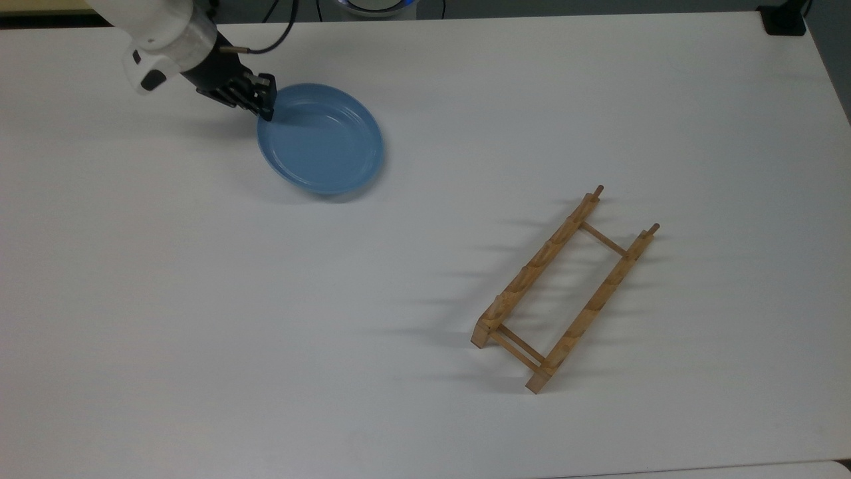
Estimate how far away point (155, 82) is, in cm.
74.2
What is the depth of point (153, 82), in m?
0.74
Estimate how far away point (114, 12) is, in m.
0.65
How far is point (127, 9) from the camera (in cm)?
64.6
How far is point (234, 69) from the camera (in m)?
0.79
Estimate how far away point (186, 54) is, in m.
0.72
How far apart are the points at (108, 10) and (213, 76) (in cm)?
15.1
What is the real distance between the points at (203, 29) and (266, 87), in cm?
11.7
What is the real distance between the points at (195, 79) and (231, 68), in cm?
4.7
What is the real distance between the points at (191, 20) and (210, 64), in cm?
6.5
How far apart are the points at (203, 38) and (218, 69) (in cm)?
5.1
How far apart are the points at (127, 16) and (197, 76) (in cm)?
12.5
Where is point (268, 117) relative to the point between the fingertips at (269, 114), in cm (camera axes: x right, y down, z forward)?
0.3, 0.8, -1.8
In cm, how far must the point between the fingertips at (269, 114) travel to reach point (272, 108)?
2.4
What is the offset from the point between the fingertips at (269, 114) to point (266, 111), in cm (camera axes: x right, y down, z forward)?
0.3, 0.1, -2.8
